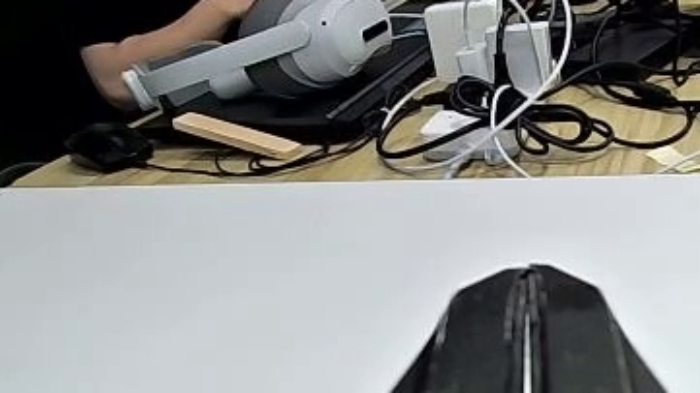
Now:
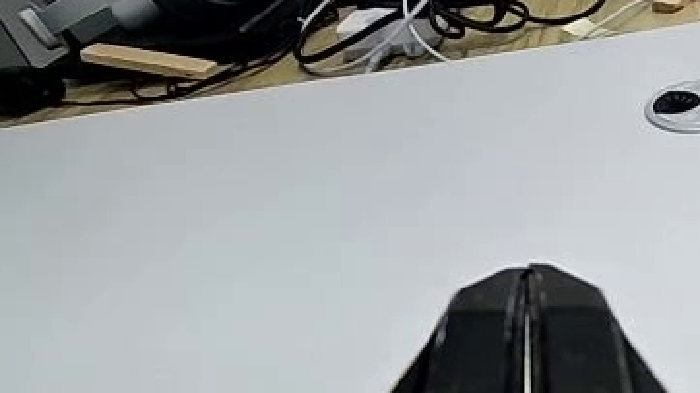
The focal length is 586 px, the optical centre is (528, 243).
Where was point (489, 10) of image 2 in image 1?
[574, 128]
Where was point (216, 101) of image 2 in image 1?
[296, 188]
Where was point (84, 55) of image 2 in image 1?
[177, 123]
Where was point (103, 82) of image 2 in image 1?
[189, 147]
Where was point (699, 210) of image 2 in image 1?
out of view
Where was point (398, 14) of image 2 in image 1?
[483, 123]
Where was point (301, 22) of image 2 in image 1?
[386, 112]
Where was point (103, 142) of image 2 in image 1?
[182, 220]
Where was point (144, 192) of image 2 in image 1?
[215, 287]
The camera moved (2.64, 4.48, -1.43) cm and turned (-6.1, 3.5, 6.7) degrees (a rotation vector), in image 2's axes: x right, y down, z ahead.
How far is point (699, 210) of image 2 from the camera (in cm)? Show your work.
Match in image 1: out of view, so can't triangulate
Estimated depth ≈ 25.7 cm
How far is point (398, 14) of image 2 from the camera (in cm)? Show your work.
Match in image 1: (483, 123)
Lens distortion: small
Corrected for the turn = (483, 123) rotated by (6.1, -3.5, -6.7) degrees = (427, 64)
Parallax in y = 64 - 14 = 50 px
Pixels from centre = 64 - 243 = -179 px
Depth = (focal length × move down - pixels from centre × move ahead) / parallax = (586 × 4.48 - (-179) × (-1.43)) / 50 = (2625.28 - 255.97) / 50 = 2369.31 / 50 = 47.4 cm
